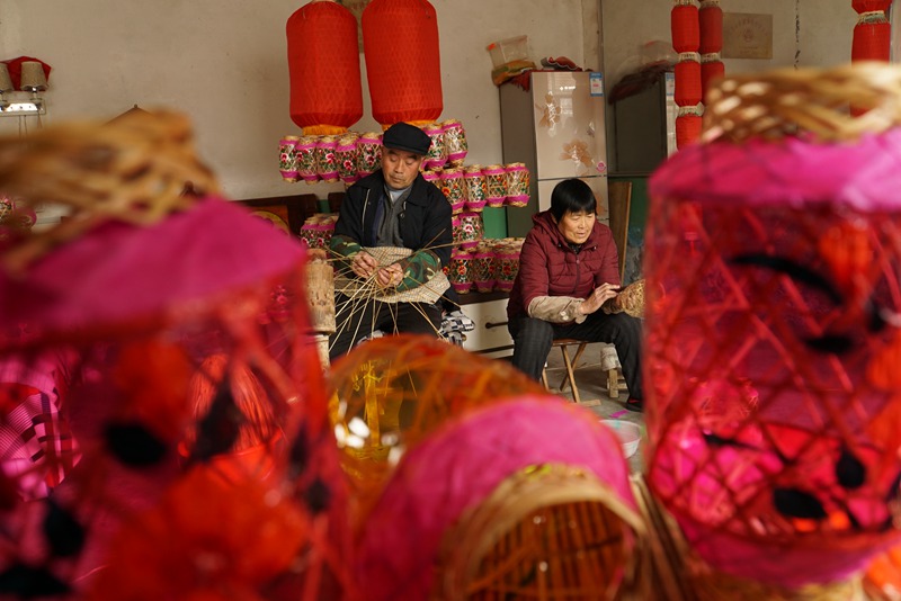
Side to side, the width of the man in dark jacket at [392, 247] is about 1.5 ft.
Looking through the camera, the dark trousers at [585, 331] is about 12.6 ft away.
